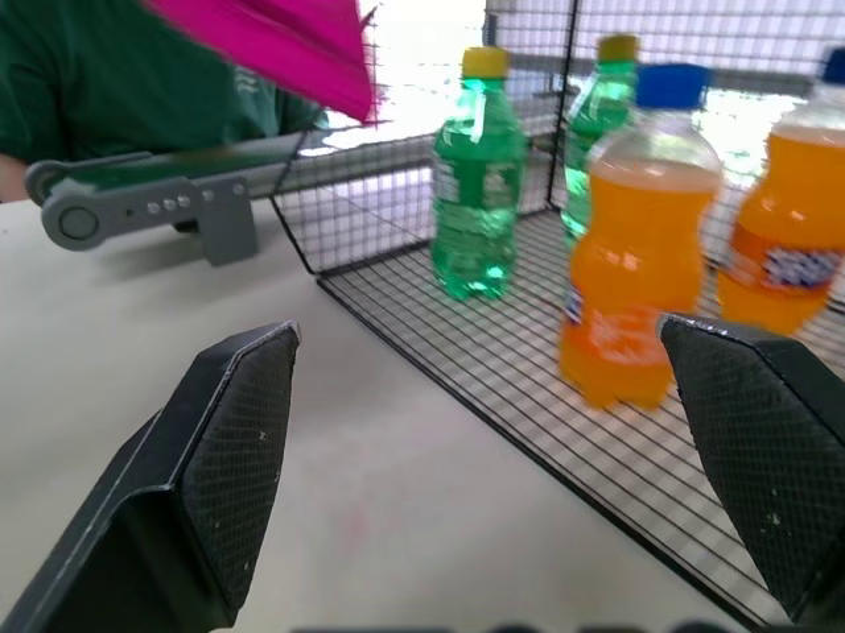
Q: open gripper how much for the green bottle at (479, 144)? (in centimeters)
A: Roughly 5.7 centimeters.
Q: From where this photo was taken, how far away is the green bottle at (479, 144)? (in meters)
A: About 0.317 meters from the camera.
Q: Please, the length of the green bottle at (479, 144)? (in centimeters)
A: Looks like 15.8 centimeters.
